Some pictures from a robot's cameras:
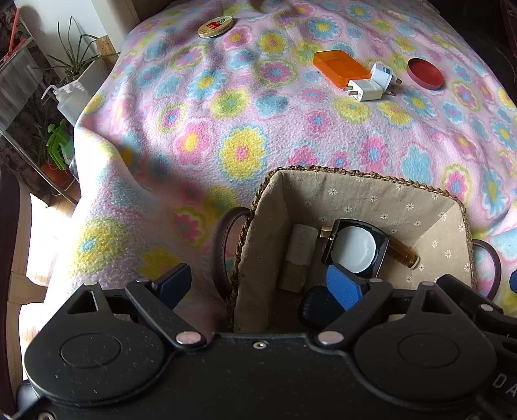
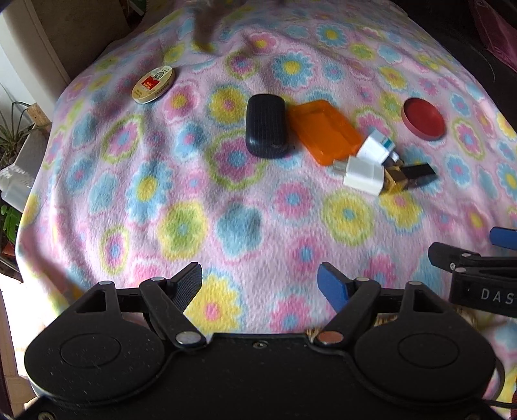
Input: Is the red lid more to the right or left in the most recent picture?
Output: Right
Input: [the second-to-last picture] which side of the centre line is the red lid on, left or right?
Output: Right
